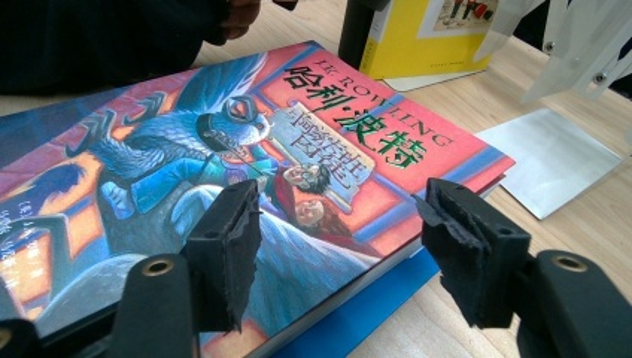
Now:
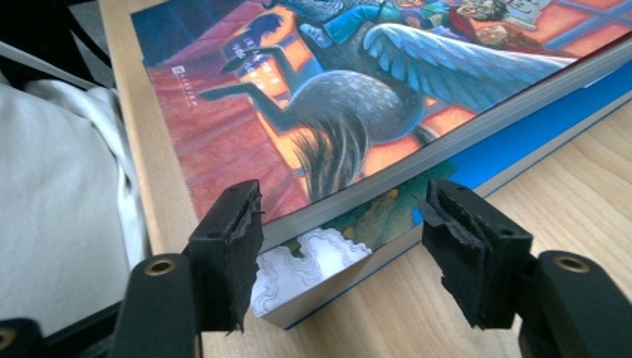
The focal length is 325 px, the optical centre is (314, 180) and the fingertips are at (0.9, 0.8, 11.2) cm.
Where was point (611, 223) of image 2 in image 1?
out of view
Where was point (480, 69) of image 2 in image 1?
[288, 263]
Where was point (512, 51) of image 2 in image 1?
[323, 240]
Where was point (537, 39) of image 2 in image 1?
[349, 226]
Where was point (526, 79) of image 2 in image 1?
[329, 285]
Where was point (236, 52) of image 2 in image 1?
[0, 224]
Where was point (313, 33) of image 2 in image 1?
[115, 197]
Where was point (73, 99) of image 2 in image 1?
out of view
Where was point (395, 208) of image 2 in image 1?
out of view
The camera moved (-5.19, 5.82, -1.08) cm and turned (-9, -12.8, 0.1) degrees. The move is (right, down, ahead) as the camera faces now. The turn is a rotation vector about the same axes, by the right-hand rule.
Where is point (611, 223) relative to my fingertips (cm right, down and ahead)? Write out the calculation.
In image 1: out of view, so can't triangulate
Depth ≈ 15.5 cm
Right of the camera = (x − centre x) × depth / focal length = (611 − 314) × 15.5 / 325 = 14.2 cm
Down from the camera = (y − centre y) × depth / focal length = (223 − 180) × 15.5 / 325 = 2.1 cm
Offset = (right, down, depth) − fingertips = (14.2, 2.1, 15.5) − (0.9, 0.8, 11.2) = (13.3, 1.3, 4.3) cm
Between the fingers? no
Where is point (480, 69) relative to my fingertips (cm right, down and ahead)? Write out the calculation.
In image 1: (288, 263)
Lens distortion: small
Without the rotation = (288, 263) rotated by (9, 12.8, -0.1) degrees = (361, 210)
Disparity in y = 210 − 69 = 141 px
Pixels from centre = 210 − 180 = 30 px
Depth = (focal length × move down − pixels from centre × move ahead) / disparity = (325 × 5.82 − 30 × (-1.08)) / 141 = (1891.5 − (-32.4)) / 141 = 1923.9 / 141 = 13.6 cm
Right of the camera = (x − centre x) × depth / focal length = (480 − 314) × 13.6 / 325 = 6.9 cm
Down from the camera = (y − centre y) × depth / focal length = (69 − 180) × 13.6 / 325 = -4.6 cm
Offset = (right, down, depth) − fingertips = (6.9, -4.6, 13.6) − (0.9, 0.8, 11.2) = (6.0, -5.4, 2.4) cm
Between the fingers? no
